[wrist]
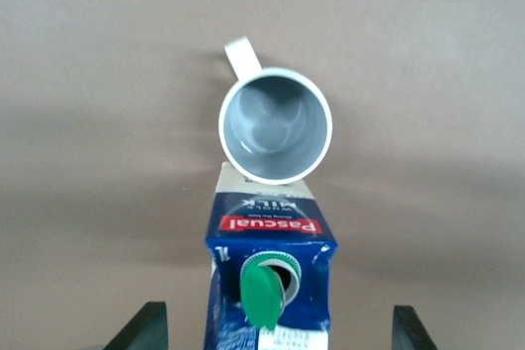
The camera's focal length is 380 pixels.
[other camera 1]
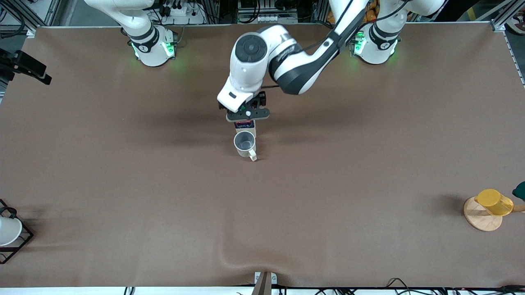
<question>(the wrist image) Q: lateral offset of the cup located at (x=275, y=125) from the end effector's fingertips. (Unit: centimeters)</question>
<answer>Left by 1.8cm.</answer>
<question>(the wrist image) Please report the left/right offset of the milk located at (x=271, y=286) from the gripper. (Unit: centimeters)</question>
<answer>Left by 0.5cm.</answer>
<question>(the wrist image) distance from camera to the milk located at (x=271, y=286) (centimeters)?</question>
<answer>Approx. 18.0cm.</answer>
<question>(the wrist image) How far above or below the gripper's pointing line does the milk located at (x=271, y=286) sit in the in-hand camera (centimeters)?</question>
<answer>Up by 1.2cm.</answer>
